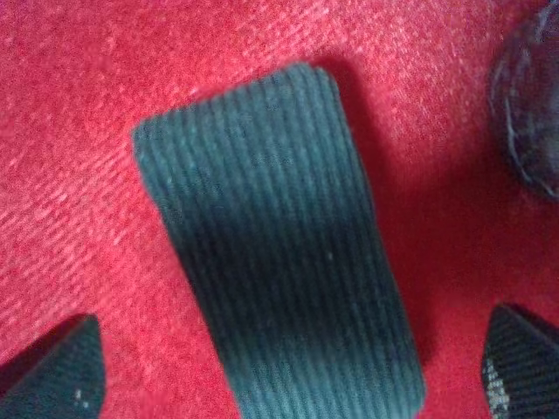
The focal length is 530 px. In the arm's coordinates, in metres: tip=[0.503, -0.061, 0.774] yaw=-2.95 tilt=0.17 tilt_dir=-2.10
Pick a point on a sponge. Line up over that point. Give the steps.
Sponge: pixel (279, 245)
Where the gripper would land: (288, 306)
Gap right in the picture ≈ -0.003 m
Gap up in the picture ≈ 0.018 m
Picture right, in the arm's axes = (cos(yaw), sin(yaw)) = (cos(-2.95), sin(-2.95)) = (-0.982, -0.190)
Picture up, in the arm's axes = (-sin(yaw), cos(yaw)) = (0.190, -0.982)
Move = gap right × picture right + gap up × picture up = -0.003 × (-0.982, -0.190) + 0.018 × (0.190, -0.982) = (0.006, -0.017) m
Goal = tip + move = (0.503, -0.061) + (0.006, -0.017) = (0.509, -0.078) m
Distance to move = √(0.006² + (-0.017)²) = 0.018 m
Lined up before the move (within 0.02 m)? 0.018 < 0.02, so yes
